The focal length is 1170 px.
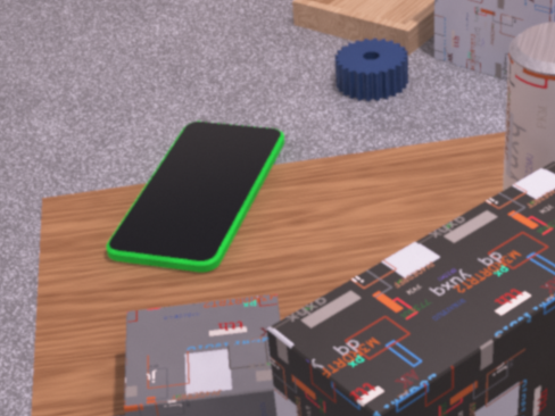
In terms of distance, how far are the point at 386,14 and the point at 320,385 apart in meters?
0.57

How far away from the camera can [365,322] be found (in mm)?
428

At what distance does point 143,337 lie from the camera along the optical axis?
61.3cm

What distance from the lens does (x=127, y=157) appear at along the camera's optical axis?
2.654 ft

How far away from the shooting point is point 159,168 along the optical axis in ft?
2.55

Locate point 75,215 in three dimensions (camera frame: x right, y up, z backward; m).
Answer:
(-0.131, -0.005, -0.758)

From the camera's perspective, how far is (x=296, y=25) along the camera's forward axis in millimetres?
945

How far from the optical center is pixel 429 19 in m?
0.90

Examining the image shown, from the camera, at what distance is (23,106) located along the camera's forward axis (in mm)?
878

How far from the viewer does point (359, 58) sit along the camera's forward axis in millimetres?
847

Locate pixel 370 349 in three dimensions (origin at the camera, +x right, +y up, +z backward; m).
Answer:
(0.033, -0.050, -0.416)

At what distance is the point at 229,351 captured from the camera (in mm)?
598

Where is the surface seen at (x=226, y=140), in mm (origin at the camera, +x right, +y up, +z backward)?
(-34, 46, -799)
